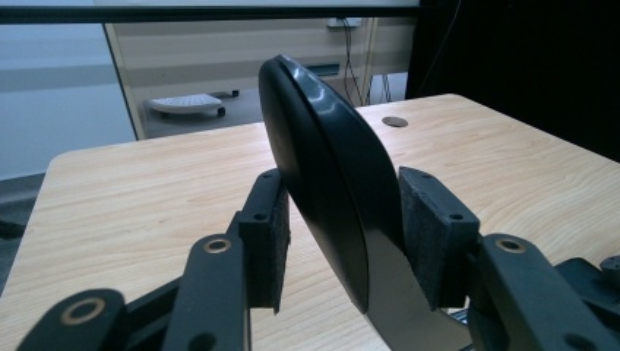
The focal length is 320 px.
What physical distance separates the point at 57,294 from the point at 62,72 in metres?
1.172

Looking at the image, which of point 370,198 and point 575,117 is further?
point 575,117

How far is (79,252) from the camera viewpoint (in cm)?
31.1

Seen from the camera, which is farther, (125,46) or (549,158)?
(125,46)

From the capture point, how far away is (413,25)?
1686 mm

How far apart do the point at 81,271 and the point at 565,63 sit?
5.008 feet

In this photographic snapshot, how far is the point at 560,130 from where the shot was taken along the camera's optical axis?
1.226 meters

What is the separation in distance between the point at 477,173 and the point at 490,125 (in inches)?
8.04

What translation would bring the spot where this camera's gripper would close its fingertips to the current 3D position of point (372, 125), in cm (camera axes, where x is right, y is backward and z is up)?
(10.4, -47.3, 10.0)

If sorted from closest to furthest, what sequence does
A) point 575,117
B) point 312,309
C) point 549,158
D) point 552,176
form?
point 312,309, point 552,176, point 549,158, point 575,117

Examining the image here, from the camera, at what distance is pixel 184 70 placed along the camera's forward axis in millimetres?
1351

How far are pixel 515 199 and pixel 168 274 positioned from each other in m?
0.422

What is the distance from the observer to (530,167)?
483mm

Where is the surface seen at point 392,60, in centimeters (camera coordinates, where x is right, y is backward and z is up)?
(45.6, -176.2, 63.7)

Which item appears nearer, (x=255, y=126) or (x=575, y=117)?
(x=255, y=126)

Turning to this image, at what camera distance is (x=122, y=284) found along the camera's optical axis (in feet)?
0.925

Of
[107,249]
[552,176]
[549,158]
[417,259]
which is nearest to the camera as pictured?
[417,259]

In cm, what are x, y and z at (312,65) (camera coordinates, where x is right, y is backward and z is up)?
(0.8, -159.4, 55.3)

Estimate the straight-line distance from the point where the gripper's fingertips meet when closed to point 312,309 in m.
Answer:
0.191

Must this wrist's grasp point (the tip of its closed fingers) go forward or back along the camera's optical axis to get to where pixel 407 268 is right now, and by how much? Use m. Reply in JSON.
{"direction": "back", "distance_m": 0.022}

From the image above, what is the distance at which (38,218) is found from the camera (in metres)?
0.345

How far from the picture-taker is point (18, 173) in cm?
124.4

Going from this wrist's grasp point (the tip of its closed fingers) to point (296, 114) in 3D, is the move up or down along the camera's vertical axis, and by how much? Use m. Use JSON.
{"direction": "up", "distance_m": 0.022}

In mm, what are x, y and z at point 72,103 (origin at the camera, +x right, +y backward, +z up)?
(-893, -1180, 270)

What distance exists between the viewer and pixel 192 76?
1.385 m

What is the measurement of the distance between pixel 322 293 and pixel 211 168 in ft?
0.799

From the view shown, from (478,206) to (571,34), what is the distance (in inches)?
45.51
